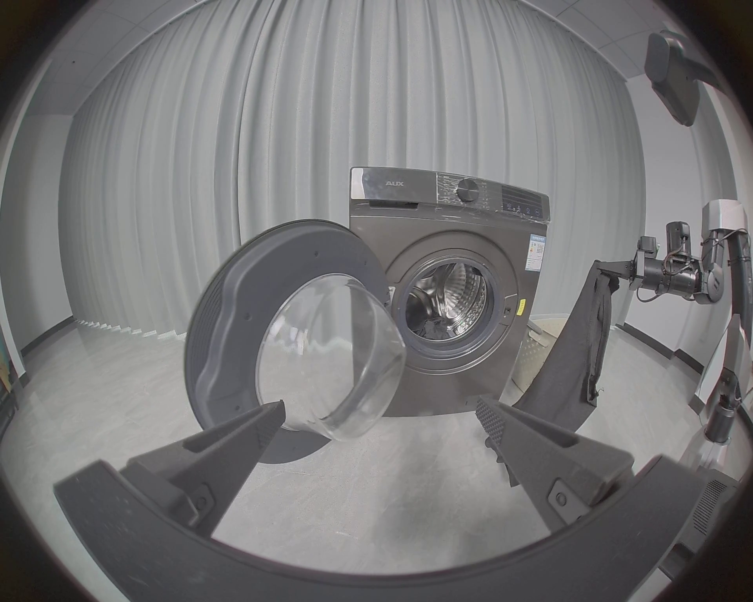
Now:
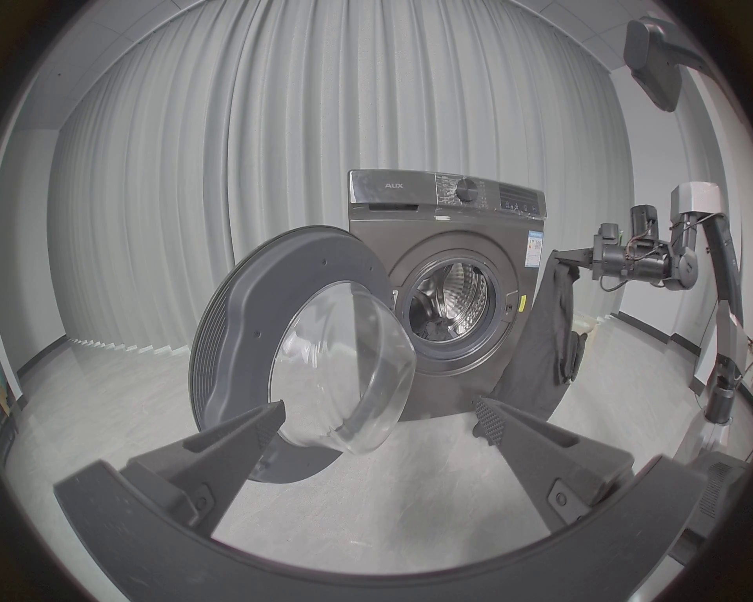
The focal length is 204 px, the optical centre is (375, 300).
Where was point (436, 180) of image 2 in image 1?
[437, 180]
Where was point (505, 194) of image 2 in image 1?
[507, 196]
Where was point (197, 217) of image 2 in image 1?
[207, 208]
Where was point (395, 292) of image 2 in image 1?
[392, 288]
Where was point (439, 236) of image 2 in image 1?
[438, 235]
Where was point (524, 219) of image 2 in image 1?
[526, 222]
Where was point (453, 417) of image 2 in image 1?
[447, 416]
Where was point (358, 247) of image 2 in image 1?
[352, 242]
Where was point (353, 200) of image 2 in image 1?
[354, 196]
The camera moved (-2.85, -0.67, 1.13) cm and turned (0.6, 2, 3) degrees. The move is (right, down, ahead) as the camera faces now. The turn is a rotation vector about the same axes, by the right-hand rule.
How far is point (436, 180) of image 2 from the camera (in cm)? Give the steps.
Same point in image 1: (437, 180)
Lens distortion: too large to triangulate
Estimated depth ≈ 45.5 cm
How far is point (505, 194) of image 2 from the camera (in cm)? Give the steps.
Same point in image 1: (507, 196)
Lens distortion: too large to triangulate
Estimated depth ≈ 46.8 cm
